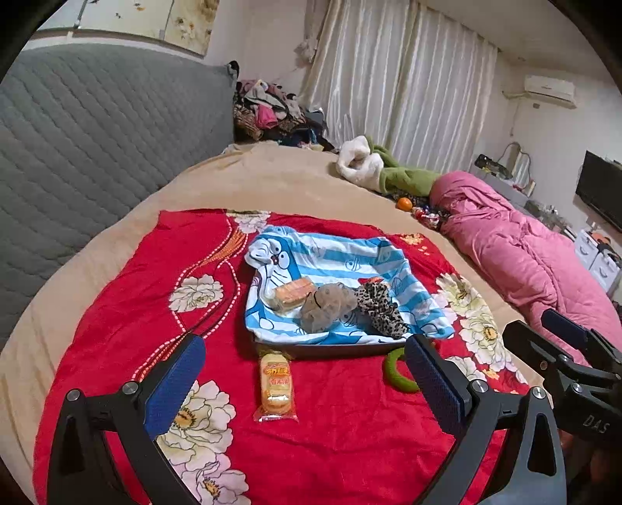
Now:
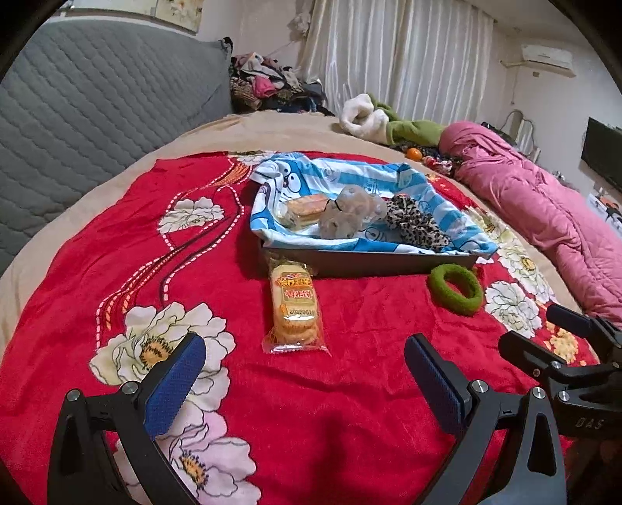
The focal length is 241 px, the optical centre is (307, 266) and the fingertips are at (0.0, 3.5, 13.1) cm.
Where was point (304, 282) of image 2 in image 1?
[283, 371]
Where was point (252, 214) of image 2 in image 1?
[246, 308]
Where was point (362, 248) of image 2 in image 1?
[330, 341]
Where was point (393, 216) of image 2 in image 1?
[363, 306]
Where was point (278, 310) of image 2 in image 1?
[264, 394]
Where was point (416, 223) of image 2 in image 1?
[382, 311]
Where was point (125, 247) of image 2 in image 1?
[143, 322]
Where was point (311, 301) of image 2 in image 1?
[287, 387]
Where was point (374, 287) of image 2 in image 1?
[338, 369]
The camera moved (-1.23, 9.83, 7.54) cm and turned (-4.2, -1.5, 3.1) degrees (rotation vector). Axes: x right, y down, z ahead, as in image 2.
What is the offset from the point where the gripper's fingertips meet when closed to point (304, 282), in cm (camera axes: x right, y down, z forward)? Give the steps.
In image 1: (283, 371)
Lens distortion: too large to triangulate
Depth ~ 21.6 cm
Right of the camera = (x - centre x) * depth / focal length = (304 - 307) * 21.6 / 241 = -0.3 cm
Down from the camera = (y - centre y) * depth / focal length = (282 - 266) * 21.6 / 241 = 1.4 cm
Offset = (right, down, depth) - fingertips = (-0.3, 1.4, 21.6) - (0.0, 3.5, 13.1) = (-0.3, -2.1, 8.5) cm
Between the fingers? no
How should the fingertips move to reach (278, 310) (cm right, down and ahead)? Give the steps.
In image 1: (264, 394)
Lens distortion: too large to triangulate
Depth ~ 18.7 cm
Right of the camera = (x - centre x) * depth / focal length = (278 - 307) * 18.7 / 241 = -2.3 cm
Down from the camera = (y - centre y) * depth / focal length = (310 - 266) * 18.7 / 241 = 3.4 cm
Offset = (right, down, depth) - fingertips = (-2.3, 3.4, 18.7) - (0.0, 3.5, 13.1) = (-2.3, -0.1, 5.6) cm
Between the fingers? no
